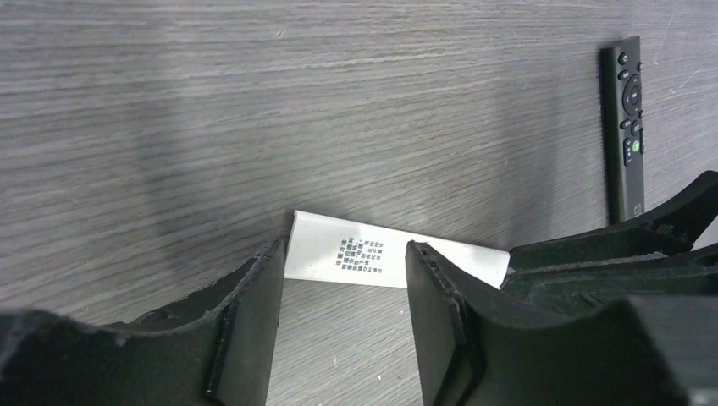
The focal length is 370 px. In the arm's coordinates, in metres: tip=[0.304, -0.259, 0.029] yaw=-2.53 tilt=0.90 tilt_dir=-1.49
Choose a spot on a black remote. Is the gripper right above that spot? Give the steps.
Black remote: pixel (621, 65)
Going straight down, the gripper lands at: (329, 240)
Gap right in the picture ~ 0.228 m
Gap up in the picture ~ 0.103 m
Picture right, in the arm's axes = (cos(yaw), sin(yaw)) = (cos(-2.53), sin(-2.53)) = (-0.819, -0.574)
Picture up, in the arm's axes = (-sin(yaw), cos(yaw)) = (0.574, -0.819)
Move = gap right * picture right + gap up * picture up = 0.228 * (-0.819, -0.574) + 0.103 * (0.574, -0.819) = (-0.128, -0.215) m
New position = tip + move = (0.304, -0.259) + (-0.128, -0.215) = (0.176, -0.474) m
Distance to move = sqrt((-0.128)**2 + (-0.215)**2) = 0.250 m
Lined up (within 0.02 m)? 0.250 >= 0.02, so no
